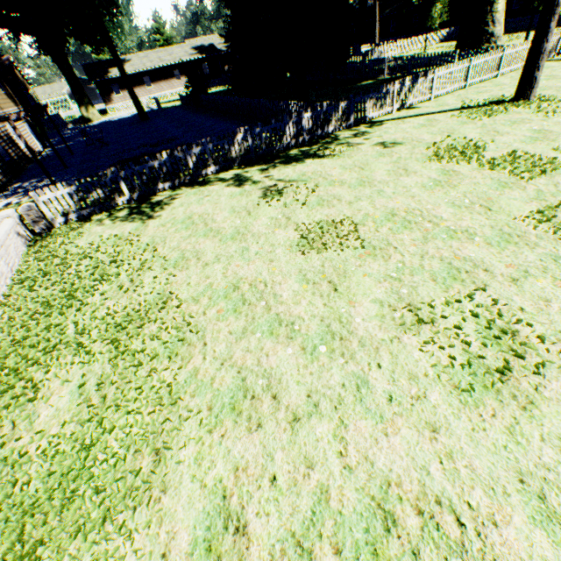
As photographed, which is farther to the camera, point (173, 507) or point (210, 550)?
point (173, 507)

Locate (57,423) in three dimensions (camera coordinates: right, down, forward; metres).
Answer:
(-3.09, 1.99, 3.89)

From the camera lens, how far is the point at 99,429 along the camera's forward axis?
3.71 metres

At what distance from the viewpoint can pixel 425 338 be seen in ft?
12.8

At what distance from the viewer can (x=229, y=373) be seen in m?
4.02

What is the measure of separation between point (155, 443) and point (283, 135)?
11635 millimetres

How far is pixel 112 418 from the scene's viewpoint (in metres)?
3.80

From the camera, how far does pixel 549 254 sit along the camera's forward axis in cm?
469

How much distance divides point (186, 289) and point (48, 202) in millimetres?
7233

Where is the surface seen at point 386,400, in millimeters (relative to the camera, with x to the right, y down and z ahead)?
(1262, 1430, 3352)

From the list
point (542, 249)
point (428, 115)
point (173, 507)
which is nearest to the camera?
point (173, 507)

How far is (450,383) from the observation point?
3.37m

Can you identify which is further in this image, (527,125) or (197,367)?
(527,125)

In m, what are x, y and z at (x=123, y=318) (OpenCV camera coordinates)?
(-2.96, 0.72, 5.28)

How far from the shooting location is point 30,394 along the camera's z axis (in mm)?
4375

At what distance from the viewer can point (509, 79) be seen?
14.8 m

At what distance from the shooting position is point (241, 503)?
2828mm

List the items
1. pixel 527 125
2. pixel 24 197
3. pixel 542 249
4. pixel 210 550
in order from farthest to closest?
pixel 24 197, pixel 527 125, pixel 542 249, pixel 210 550

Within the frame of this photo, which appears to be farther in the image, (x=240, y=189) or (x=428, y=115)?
(x=428, y=115)

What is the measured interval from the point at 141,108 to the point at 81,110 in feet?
53.1

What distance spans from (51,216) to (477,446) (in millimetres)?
12253

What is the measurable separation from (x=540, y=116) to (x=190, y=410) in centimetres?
1403

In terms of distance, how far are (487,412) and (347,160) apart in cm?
874
